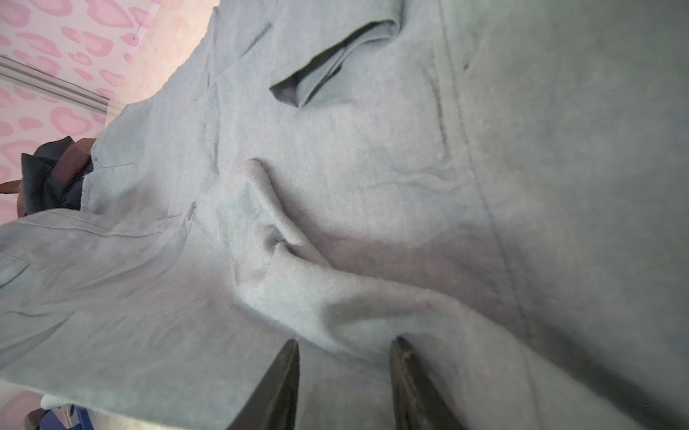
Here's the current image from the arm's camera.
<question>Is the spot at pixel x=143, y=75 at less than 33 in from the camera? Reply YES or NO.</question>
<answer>YES.</answer>
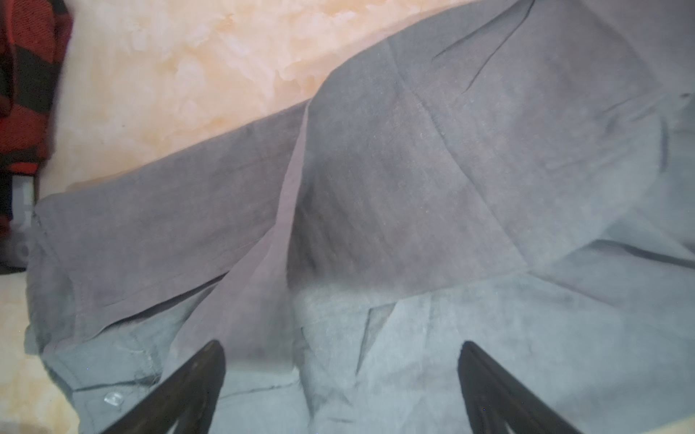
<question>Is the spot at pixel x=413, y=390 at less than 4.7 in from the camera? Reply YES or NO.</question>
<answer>NO.</answer>
